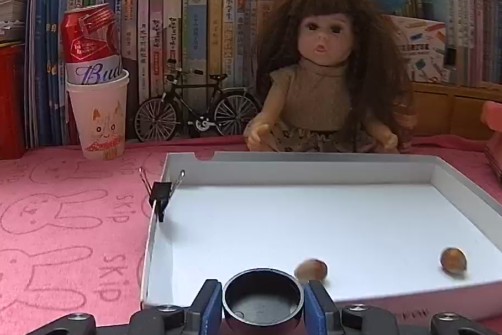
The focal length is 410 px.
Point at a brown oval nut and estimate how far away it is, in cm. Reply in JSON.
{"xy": [454, 262], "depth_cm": 29.6}
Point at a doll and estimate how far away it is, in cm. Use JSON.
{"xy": [331, 72], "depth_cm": 47.2}
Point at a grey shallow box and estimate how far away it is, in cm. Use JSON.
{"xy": [380, 219], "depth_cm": 37.4}
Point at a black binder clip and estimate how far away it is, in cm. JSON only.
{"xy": [162, 189], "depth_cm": 32.4}
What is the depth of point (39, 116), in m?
0.49
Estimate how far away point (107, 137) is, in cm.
46.4
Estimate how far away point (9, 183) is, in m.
0.40
